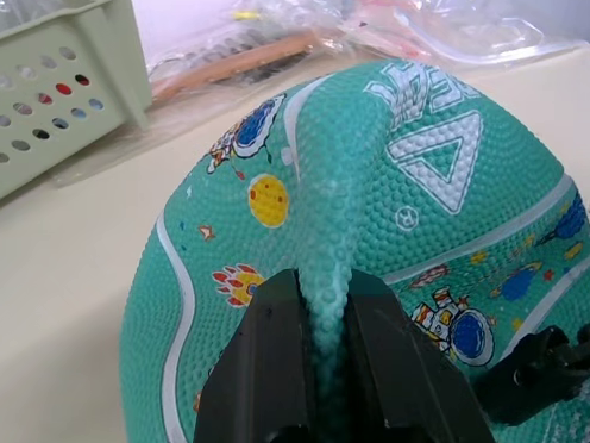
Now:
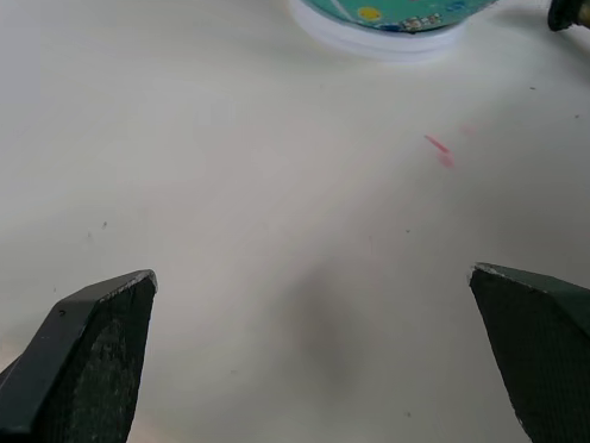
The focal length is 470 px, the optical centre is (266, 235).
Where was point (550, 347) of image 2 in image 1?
on the gripper
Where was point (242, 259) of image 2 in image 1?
out of view
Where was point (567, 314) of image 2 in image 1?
on the gripper
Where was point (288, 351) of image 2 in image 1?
out of view
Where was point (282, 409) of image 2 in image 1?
out of view
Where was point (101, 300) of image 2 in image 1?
on the gripper
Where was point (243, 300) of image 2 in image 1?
out of view
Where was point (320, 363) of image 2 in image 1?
out of view
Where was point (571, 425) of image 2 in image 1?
on the gripper
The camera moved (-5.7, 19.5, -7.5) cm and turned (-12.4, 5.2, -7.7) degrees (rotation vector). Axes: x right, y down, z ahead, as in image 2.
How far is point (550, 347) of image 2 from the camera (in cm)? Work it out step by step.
In image 1: it moves with the camera, so can't triangulate
Estimated depth: about 7.5 cm
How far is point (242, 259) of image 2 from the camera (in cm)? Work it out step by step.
In image 1: out of view, so can't triangulate
Estimated depth: about 16.5 cm
